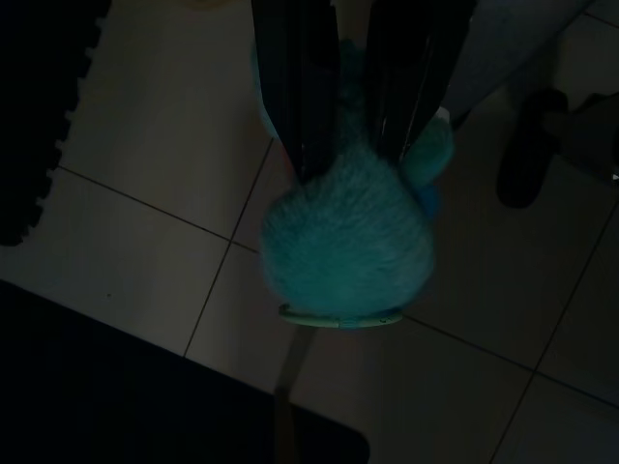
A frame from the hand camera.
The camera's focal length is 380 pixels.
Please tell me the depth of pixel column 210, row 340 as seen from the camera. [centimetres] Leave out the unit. 74.2
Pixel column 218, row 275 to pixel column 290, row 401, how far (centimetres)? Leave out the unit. 28.3
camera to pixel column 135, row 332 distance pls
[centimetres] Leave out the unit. 74.5
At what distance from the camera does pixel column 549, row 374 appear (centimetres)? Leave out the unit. 72.1
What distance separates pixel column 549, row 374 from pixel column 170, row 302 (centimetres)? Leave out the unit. 73.7
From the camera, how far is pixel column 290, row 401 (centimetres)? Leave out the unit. 73.9
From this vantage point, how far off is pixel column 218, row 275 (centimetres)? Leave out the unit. 72.2
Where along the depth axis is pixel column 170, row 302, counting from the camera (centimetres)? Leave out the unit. 73.3
